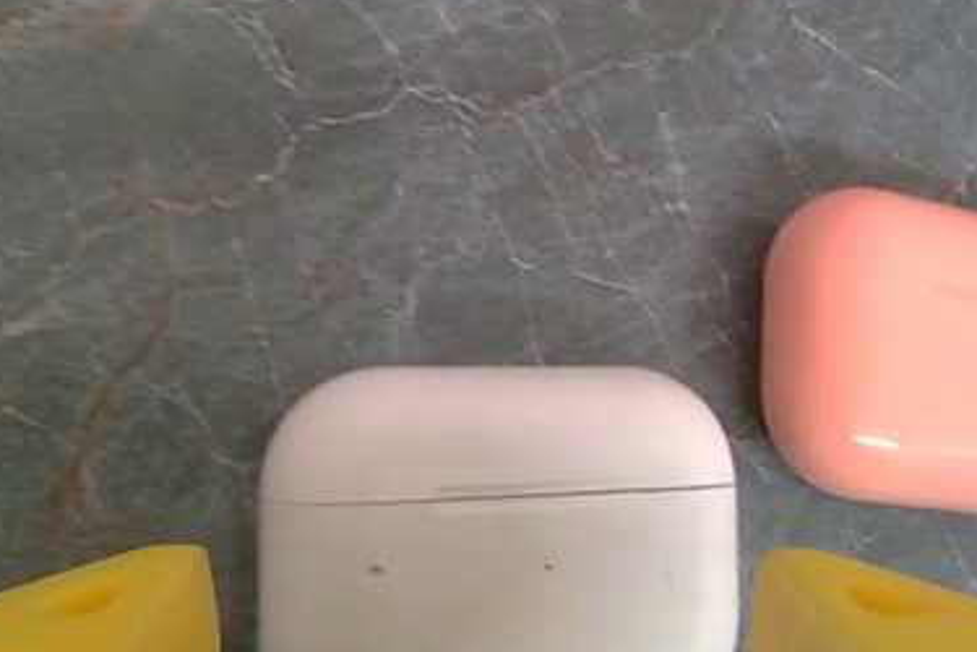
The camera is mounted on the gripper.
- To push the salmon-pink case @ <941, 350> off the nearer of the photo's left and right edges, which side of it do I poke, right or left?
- Left
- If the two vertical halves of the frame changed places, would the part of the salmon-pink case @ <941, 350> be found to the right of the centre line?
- No
